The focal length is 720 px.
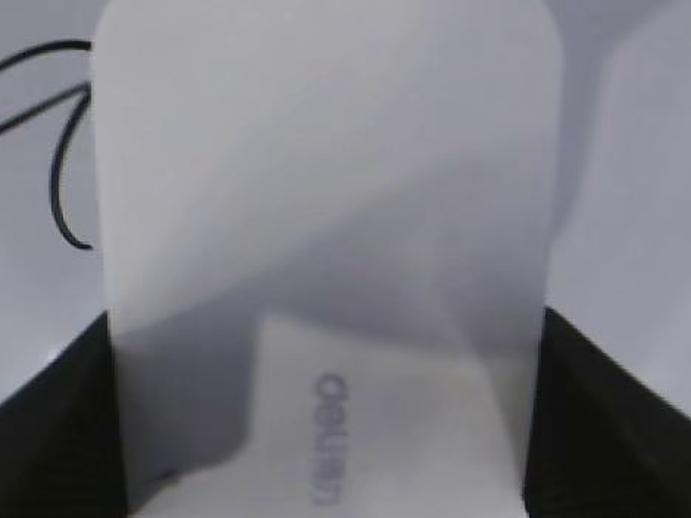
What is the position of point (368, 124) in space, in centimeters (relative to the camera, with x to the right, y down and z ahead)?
(0.3, -1.8, 9.5)

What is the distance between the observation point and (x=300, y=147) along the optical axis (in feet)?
0.313

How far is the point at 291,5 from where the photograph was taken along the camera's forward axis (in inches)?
3.51

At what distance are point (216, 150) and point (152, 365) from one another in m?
0.033

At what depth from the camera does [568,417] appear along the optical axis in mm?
93

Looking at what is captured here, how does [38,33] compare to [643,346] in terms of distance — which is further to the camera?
[643,346]

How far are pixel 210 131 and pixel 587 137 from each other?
5.12 inches

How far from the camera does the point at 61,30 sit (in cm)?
17.8

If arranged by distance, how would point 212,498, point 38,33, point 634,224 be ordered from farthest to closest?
point 634,224
point 38,33
point 212,498

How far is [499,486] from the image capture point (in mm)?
115

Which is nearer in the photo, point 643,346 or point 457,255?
point 457,255

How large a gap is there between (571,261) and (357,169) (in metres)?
0.127

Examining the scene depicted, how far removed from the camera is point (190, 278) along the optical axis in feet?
0.330

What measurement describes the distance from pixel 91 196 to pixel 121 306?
0.337ft

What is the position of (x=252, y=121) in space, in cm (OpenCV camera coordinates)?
(-1.2, -1.8, 9.4)

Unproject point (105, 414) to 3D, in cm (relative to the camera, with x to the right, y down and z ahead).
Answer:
(-3.2, 2.0, 9.8)

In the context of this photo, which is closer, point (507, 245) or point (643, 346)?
point (507, 245)

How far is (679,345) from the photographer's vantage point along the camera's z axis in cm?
21.8

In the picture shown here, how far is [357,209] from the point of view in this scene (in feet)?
0.324

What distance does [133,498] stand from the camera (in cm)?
11.2

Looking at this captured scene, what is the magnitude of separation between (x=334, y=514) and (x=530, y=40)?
0.076m

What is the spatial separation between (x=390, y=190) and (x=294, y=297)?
0.067ft

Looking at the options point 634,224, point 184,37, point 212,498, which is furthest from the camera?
point 634,224
